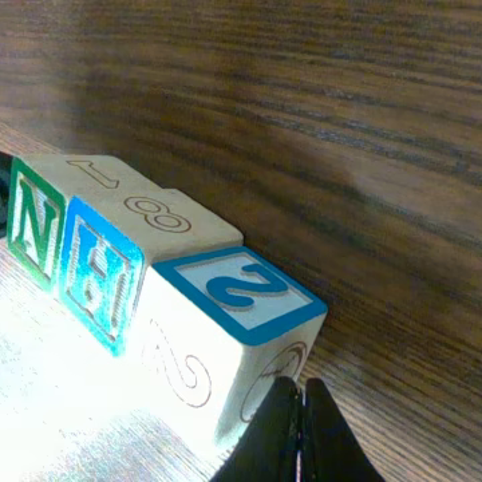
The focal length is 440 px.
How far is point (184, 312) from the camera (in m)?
0.084
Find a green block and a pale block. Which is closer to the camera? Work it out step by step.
Green block: at (36, 201), depth ≈ 11.1 cm
Pale block: at (229, 319), depth ≈ 8.2 cm
Compare the depths: 8.2 < 11.1
Answer: pale block
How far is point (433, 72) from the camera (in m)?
0.082
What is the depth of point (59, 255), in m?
0.107
